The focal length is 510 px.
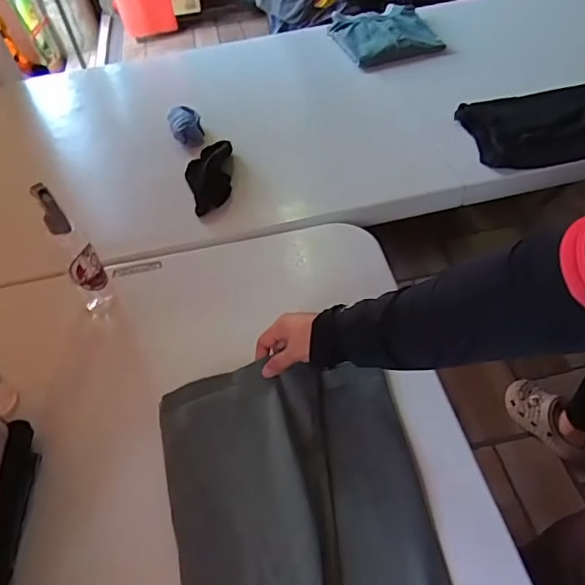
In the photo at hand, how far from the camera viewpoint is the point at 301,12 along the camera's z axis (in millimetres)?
2535

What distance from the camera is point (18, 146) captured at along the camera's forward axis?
1.297m

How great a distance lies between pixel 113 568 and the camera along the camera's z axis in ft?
1.766

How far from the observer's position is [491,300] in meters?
0.435

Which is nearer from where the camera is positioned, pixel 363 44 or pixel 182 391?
pixel 182 391

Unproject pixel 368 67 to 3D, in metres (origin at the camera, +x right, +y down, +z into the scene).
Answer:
(0.172, -0.512, 1.175)

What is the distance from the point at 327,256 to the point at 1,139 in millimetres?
933

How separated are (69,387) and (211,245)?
0.991 ft

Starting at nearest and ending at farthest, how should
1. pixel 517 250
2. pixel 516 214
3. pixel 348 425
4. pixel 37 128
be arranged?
pixel 517 250, pixel 348 425, pixel 37 128, pixel 516 214

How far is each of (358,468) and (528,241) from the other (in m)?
0.297

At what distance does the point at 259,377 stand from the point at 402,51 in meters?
0.900

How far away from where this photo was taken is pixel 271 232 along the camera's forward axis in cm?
84.6

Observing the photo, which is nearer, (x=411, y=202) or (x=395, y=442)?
(x=395, y=442)

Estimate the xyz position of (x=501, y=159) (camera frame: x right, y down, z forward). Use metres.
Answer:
(0.354, -0.224, 0.872)

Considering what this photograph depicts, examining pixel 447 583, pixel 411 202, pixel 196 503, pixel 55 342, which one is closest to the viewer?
pixel 447 583

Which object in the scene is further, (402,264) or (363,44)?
(402,264)

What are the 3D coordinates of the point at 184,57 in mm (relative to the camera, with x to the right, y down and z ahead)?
(-271, -590, 1295)

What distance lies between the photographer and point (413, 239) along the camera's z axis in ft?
5.205

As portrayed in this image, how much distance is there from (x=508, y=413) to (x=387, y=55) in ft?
3.061

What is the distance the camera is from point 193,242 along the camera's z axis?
836 mm

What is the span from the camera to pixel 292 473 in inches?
21.39

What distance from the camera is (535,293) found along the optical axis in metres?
0.419

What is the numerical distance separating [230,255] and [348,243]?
18.9 centimetres
